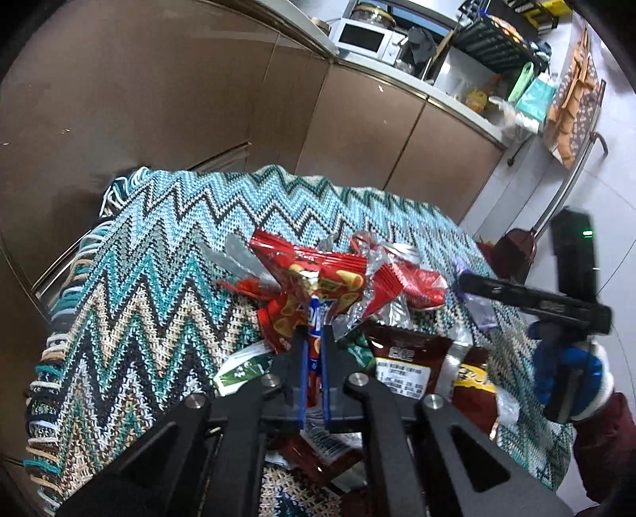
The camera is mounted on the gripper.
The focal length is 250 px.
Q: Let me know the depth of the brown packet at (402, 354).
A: 0.121m
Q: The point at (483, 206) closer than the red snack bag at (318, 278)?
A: no
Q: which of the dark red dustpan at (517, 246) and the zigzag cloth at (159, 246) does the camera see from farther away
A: the dark red dustpan
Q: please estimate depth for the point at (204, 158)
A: 0.404m
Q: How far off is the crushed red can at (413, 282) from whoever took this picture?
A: 0.212m
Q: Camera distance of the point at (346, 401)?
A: 0.068m
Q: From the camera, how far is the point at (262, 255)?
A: 0.126m
